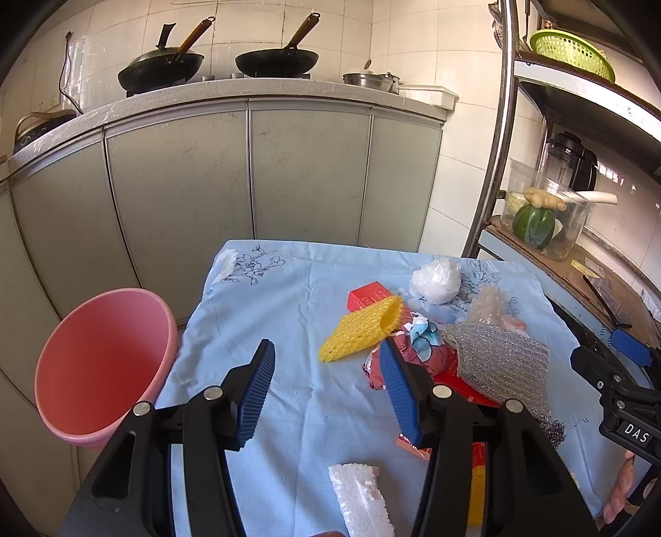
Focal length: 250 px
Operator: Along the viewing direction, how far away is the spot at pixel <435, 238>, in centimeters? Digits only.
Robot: 109.9
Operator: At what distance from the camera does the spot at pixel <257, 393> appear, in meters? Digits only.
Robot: 0.089
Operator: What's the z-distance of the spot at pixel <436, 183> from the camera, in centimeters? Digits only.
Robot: 99.3
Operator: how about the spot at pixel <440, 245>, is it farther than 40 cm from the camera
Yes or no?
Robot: yes
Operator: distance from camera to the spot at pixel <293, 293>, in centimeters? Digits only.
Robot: 30.3
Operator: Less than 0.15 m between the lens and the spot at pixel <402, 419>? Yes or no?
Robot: yes
